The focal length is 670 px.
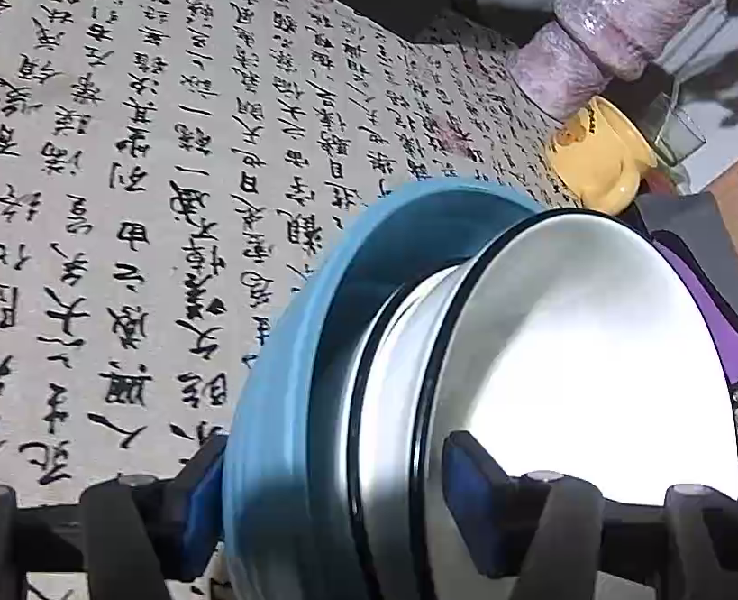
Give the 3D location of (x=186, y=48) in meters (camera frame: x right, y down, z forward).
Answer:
(-0.122, -0.169, 0.418)

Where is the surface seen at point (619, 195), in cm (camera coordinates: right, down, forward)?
(24.1, -9.9, 61.1)

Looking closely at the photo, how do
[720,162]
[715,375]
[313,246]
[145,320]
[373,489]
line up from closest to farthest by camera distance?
[373,489] < [715,375] < [145,320] < [313,246] < [720,162]

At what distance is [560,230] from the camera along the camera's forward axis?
0.16m

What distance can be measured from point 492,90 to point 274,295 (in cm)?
47.5

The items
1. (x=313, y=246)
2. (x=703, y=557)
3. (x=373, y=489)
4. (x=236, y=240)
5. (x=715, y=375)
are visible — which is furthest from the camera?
(x=313, y=246)

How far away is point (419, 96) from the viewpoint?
0.58 m

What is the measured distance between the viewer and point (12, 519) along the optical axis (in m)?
0.09

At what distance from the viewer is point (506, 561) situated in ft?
0.37

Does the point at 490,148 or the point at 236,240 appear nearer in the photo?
the point at 236,240

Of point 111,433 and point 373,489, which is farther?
point 111,433

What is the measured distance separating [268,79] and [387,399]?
0.37 meters

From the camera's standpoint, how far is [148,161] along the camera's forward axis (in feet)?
1.10

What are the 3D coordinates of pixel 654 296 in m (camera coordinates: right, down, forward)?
(0.081, -0.001, 0.178)

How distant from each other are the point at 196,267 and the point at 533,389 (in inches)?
7.26

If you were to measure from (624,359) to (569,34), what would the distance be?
2.130ft

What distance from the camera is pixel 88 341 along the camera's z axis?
0.26 meters

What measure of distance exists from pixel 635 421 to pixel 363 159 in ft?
1.04

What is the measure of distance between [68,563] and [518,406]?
0.445 feet

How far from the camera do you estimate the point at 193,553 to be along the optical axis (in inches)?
4.22

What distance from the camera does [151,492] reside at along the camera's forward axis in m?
0.11

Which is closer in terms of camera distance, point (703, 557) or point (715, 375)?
point (703, 557)

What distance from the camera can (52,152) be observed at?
300mm
